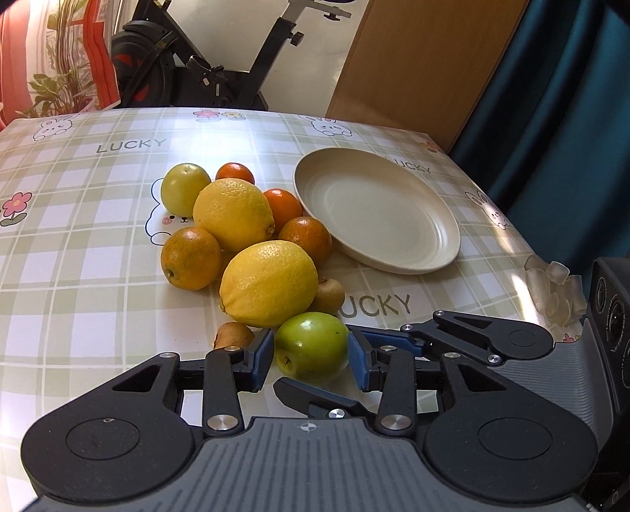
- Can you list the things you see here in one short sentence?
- I see a pile of fruit, a plate, a checked tablecloth, a black gripper, an exercise bike and a teal curtain.
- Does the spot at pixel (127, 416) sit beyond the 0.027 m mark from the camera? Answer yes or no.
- Yes.
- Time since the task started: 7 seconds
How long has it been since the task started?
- It has been 7 seconds since the task started.
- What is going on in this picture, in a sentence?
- A black gripper reaches toward a cluster of colourful fruit beside a plate on a table with a checked cloth.
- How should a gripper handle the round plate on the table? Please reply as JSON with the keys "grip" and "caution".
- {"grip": "pinch the raised rim firmly and keep the plate level", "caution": "move slowly, as it could chip or break if dropped"}
